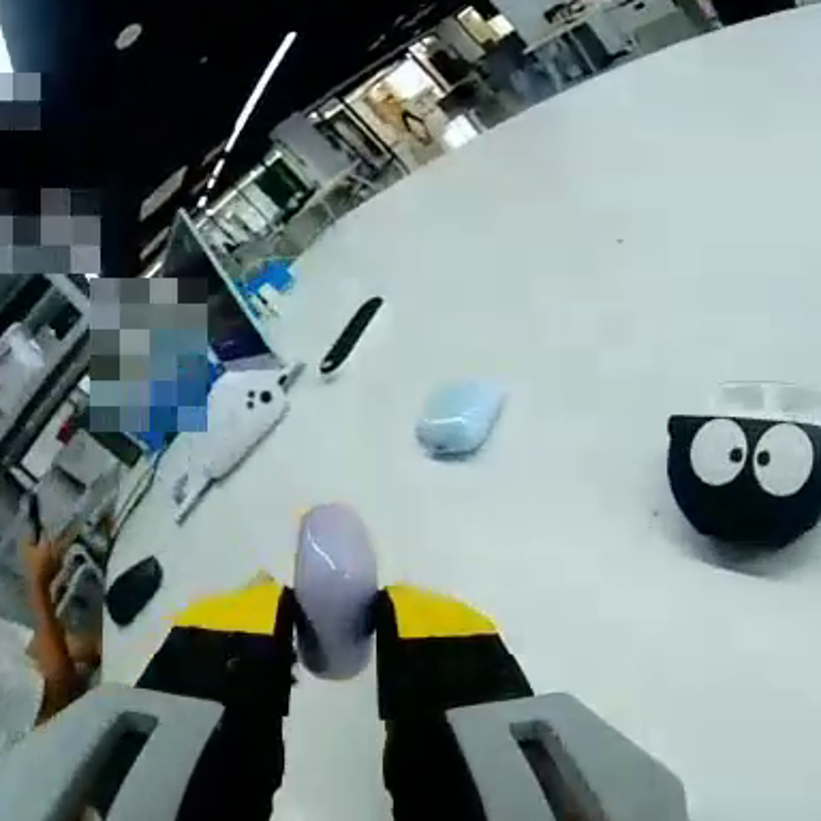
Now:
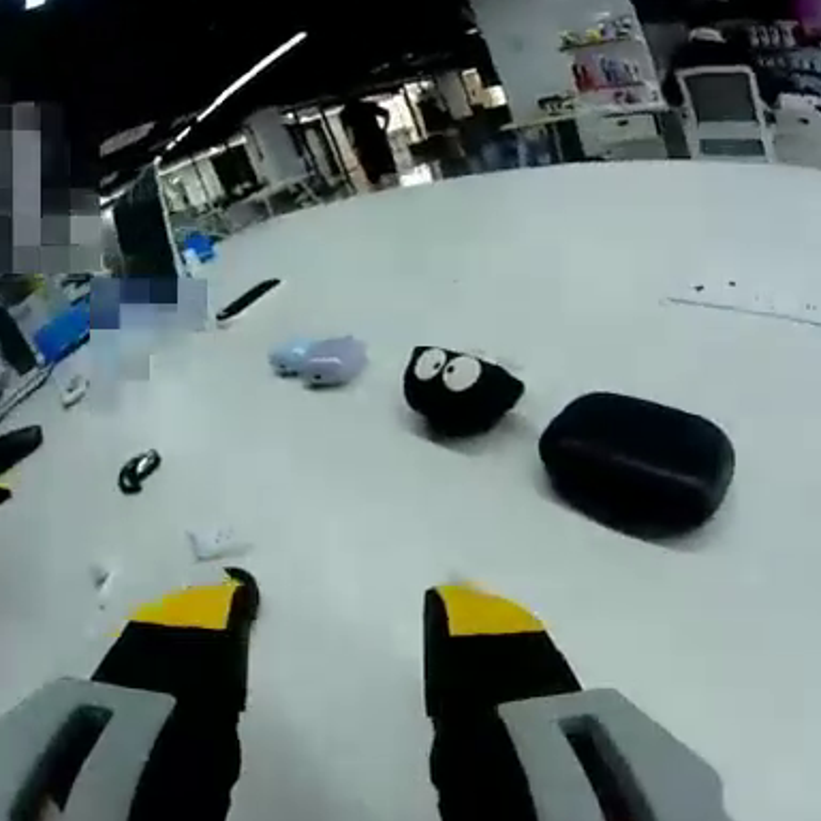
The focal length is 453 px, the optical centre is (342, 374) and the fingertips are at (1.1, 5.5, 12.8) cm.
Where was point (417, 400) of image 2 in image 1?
[704, 512]
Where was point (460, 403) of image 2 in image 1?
[782, 507]
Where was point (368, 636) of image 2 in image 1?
out of view
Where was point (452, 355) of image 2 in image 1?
[752, 429]
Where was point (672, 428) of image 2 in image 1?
out of view
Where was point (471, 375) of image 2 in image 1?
[799, 465]
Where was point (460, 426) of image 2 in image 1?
[770, 535]
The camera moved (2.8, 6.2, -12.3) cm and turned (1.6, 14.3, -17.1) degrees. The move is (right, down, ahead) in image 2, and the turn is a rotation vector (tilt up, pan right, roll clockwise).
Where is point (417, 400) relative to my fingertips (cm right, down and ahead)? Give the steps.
Same point in image 1: (704, 512)
Lens distortion: too large to triangulate
Depth by eye ≈ 25.1 cm
Right of the camera = (x - centre x) * depth / focal length = (417 - 342) * 25.1 / 453 = 4.2 cm
Down from the camera = (y - centre y) * depth / focal length = (400 - 374) * 25.1 / 453 = 1.4 cm
From the fingertips = (right, down, depth) - fingertips = (4.2, 1.4, 25.1) - (1.1, 5.5, 12.8) = (3.1, -4.1, 12.3) cm
Between the fingers? no
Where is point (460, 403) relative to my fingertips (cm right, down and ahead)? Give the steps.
Same point in image 1: (782, 507)
Lens distortion: too large to triangulate
Depth by eye ≈ 22.9 cm
Right of the camera = (x - centre x) * depth / focal length = (460 - 342) * 22.9 / 453 = 6.0 cm
Down from the camera = (y - centre y) * depth / focal length = (403 - 374) * 22.9 / 453 = 1.5 cm
From the fingertips = (right, down, depth) - fingertips = (6.0, 1.5, 22.9) - (1.1, 5.5, 12.8) = (4.9, -4.0, 10.1) cm
Between the fingers? no
